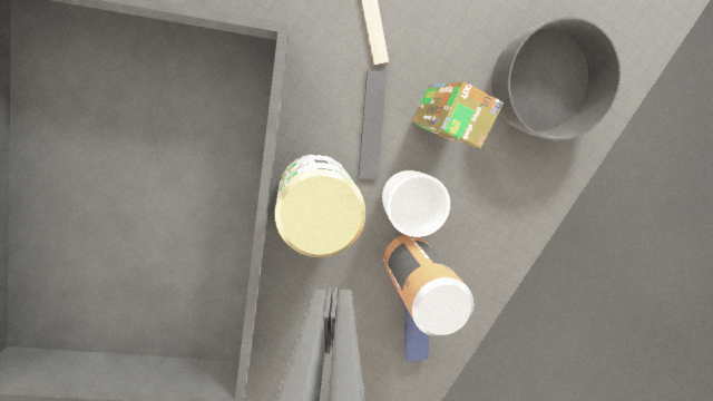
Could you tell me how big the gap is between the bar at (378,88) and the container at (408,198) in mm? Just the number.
11
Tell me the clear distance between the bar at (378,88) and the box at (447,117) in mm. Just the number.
30
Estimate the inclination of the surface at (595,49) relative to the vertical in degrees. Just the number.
5
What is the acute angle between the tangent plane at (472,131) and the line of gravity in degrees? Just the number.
90
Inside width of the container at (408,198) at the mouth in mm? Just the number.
57
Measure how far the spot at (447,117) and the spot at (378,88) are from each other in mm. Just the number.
109
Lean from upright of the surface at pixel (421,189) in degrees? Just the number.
90
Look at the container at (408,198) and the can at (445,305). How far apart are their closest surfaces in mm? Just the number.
11
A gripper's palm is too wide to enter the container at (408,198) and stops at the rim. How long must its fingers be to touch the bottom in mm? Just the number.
43
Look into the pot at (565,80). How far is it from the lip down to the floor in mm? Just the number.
44
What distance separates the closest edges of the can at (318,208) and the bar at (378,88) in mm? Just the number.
10
